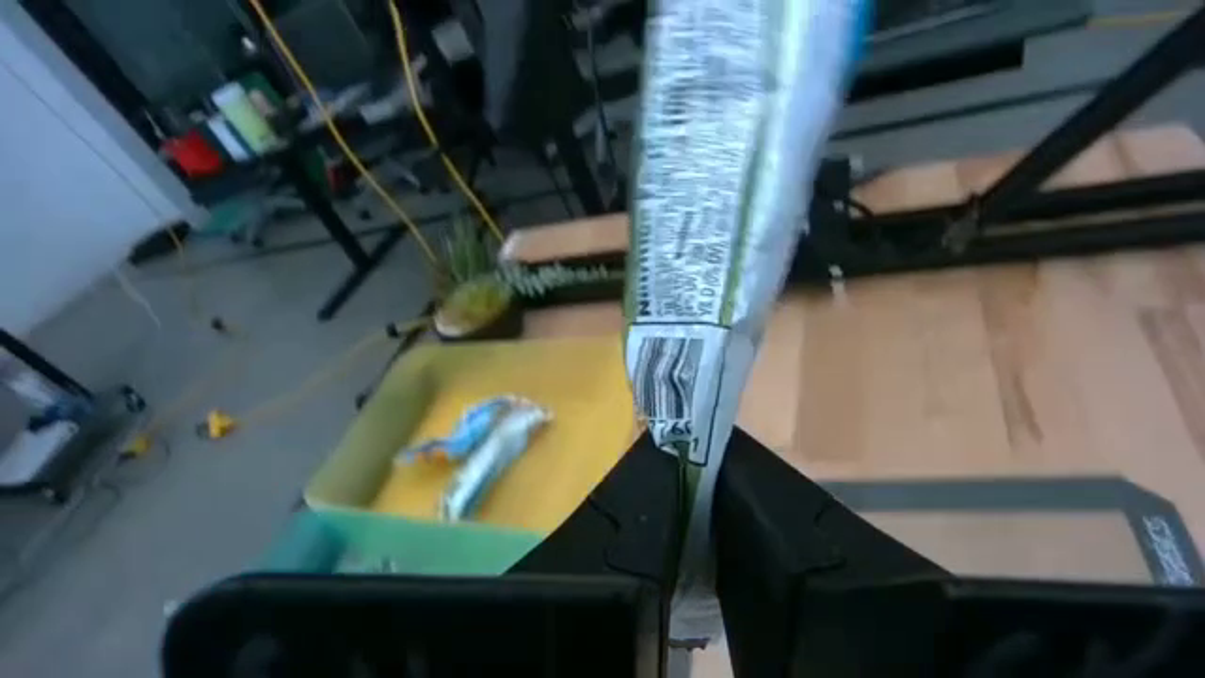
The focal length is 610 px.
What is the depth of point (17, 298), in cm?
388.6
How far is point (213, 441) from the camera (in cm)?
245.1
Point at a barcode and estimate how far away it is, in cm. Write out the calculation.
Pixel: (667, 358)
Endpoints: (660, 418), (671, 338)
Apparent size = √((671 − 660)² + (418 − 338)²) = 81 px
True size ≈ 1.2 cm
Depth = focal length × true size / apparent size = 610 × 1.2 / 81 = 9.0 cm
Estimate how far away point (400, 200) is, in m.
3.814
